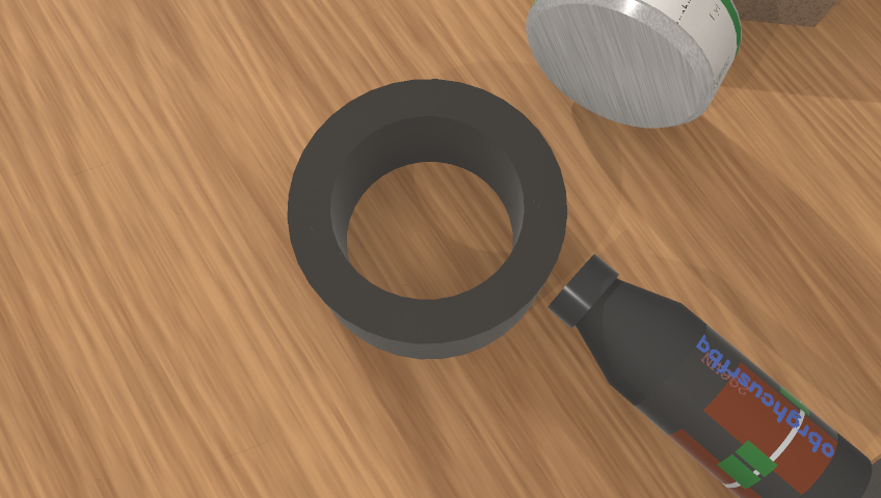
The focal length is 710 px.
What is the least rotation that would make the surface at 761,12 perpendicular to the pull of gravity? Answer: 90°
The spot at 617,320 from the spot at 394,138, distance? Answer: 0.119 meters
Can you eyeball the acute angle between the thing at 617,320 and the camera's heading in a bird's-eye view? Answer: 46°
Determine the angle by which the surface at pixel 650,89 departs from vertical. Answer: 0°
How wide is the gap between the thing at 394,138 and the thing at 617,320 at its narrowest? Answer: 0.006 meters
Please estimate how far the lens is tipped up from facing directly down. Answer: 16°
